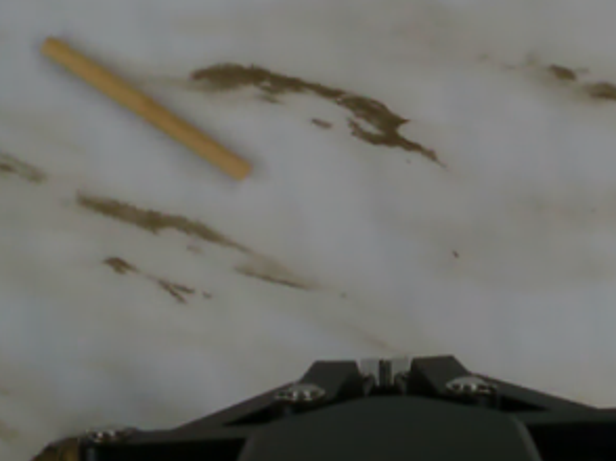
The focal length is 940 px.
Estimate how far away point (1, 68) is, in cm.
40.7
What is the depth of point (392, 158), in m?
0.401
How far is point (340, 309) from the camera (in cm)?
40.9
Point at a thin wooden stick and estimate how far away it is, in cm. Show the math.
Location: (59, 51)
Endpoints: (44, 41), (248, 175)
Size in the image = √((248 − 44)² + (175 − 41)²) = 244 px
Physical size ≈ 10.3 cm
Distance from the camera = focal length × physical size ÷ size in the image = 940 × 10.3 ÷ 244 = 39.7 cm
